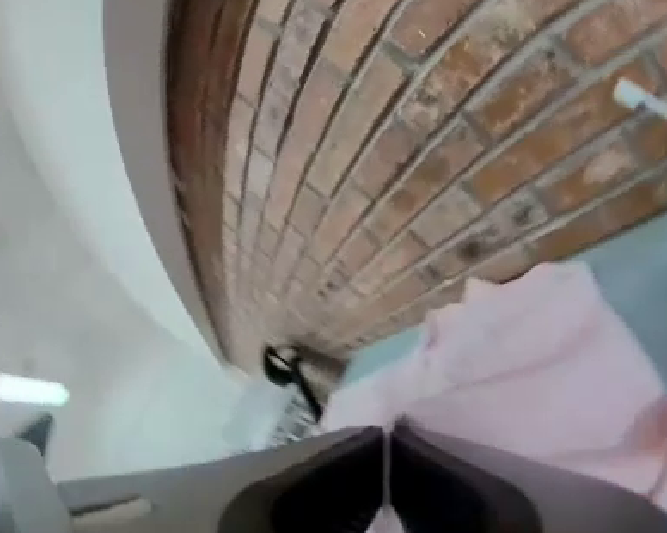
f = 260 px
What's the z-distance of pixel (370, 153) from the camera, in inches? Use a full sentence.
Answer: Pixel (370, 153) appears at a camera distance of 13.4 inches.
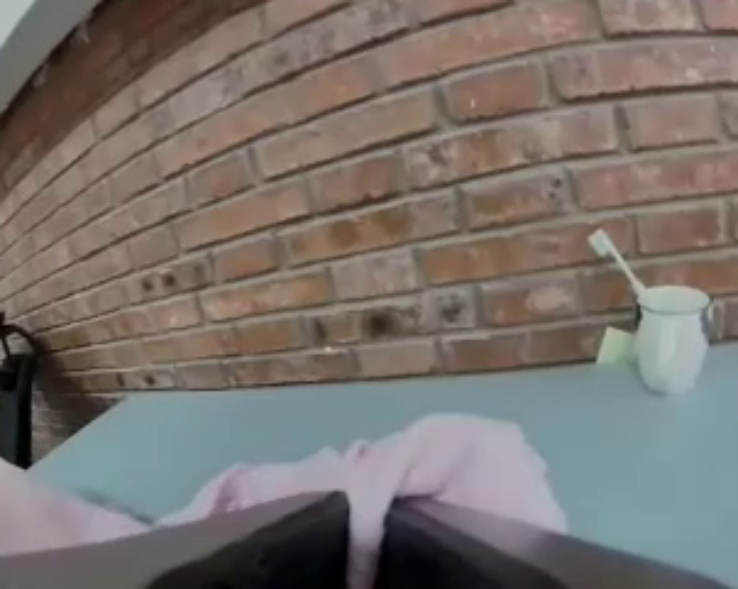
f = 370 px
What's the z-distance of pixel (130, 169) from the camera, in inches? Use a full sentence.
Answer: Pixel (130, 169) appears at a camera distance of 20.7 inches.
